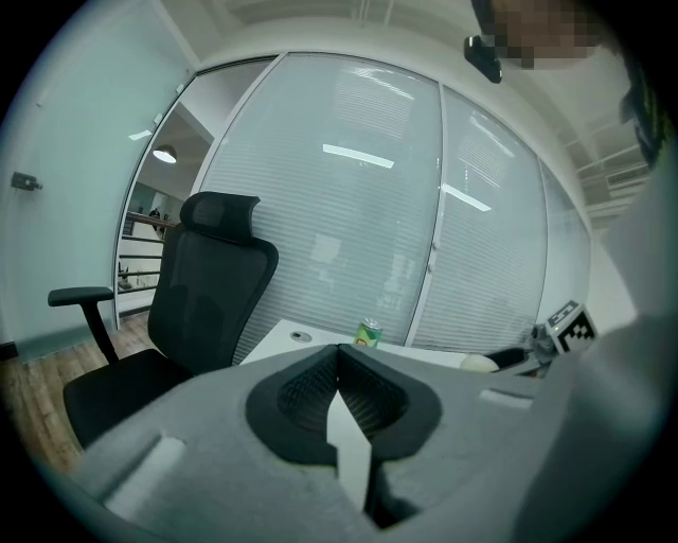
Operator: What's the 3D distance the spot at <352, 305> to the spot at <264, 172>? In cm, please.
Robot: 67
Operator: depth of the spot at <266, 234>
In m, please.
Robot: 0.60
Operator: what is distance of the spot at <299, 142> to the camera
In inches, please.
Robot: 23
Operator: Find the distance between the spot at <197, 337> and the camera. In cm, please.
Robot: 40
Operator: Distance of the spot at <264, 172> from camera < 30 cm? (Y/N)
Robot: N.
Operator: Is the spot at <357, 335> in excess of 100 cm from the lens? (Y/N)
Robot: N.
